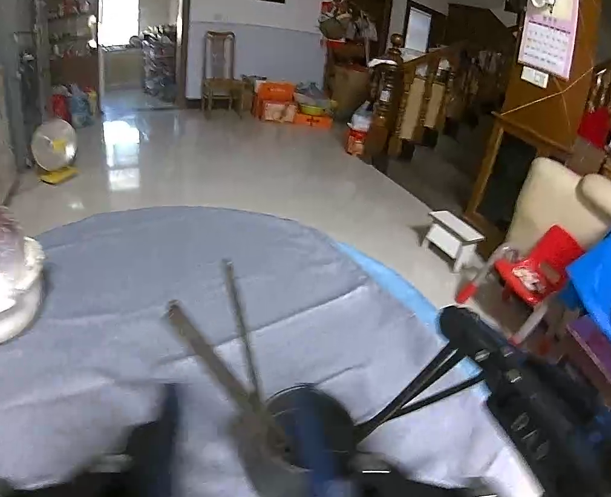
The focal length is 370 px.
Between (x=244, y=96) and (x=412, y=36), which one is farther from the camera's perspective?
(x=412, y=36)

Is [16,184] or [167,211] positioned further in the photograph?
[16,184]

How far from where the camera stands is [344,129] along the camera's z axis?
4325mm

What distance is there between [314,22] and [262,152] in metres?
2.467

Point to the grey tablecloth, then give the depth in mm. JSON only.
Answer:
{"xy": [92, 380], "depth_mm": 350}

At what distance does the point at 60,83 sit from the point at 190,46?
1553mm

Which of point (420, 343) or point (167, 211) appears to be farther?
point (167, 211)

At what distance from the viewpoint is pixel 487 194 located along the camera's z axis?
2180 millimetres

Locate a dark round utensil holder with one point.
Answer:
[300,444]

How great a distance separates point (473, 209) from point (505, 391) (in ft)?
7.716

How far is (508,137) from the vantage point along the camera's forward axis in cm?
193.2

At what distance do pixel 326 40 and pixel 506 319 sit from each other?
13.586 ft

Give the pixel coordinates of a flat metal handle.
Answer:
[198,347]

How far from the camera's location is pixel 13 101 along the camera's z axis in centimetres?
181.0

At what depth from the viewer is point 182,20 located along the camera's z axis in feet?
11.678

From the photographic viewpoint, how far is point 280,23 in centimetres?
401.5

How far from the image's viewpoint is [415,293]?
615 mm

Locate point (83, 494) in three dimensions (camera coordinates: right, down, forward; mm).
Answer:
(-43, 49, 52)

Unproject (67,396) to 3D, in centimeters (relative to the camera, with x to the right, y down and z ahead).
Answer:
(-25.8, 15.9, 32.2)

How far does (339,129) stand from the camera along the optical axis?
4.290m
